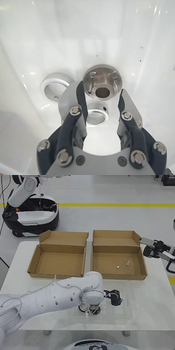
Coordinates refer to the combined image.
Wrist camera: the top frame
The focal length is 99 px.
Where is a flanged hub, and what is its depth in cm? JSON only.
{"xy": [102, 84], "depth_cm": 12.0}
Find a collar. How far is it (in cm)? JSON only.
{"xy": [55, 87], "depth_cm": 14.6}
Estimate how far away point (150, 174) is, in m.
0.052
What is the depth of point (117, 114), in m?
0.190
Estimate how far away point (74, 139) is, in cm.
7.1
